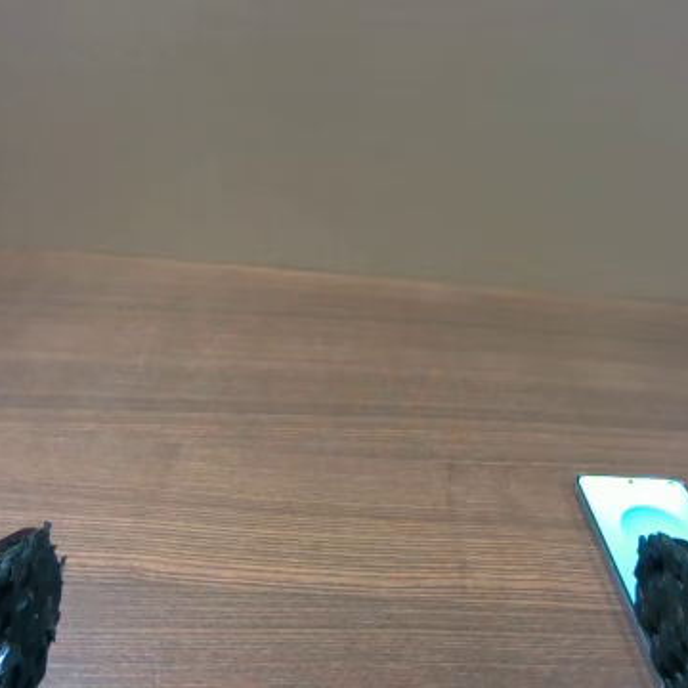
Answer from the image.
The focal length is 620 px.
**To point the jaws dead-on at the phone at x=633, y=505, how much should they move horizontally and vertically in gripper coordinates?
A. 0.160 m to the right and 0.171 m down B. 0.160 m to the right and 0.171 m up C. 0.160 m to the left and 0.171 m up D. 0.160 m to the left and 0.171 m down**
A

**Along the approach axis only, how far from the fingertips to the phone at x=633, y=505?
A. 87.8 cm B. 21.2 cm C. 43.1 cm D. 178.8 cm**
B

